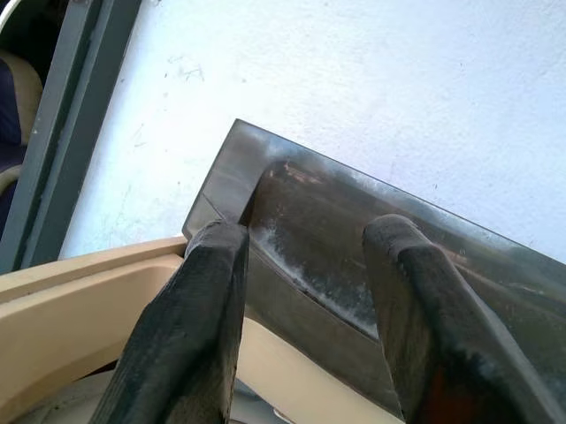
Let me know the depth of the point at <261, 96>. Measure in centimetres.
49.6 centimetres, roughly.
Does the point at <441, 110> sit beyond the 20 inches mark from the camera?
no
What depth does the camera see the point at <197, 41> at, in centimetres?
Around 53.3 centimetres.
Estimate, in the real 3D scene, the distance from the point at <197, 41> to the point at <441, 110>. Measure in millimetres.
It comes to 359 millimetres.
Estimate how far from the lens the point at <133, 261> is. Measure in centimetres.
33.1 centimetres.
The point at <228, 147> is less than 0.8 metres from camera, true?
yes
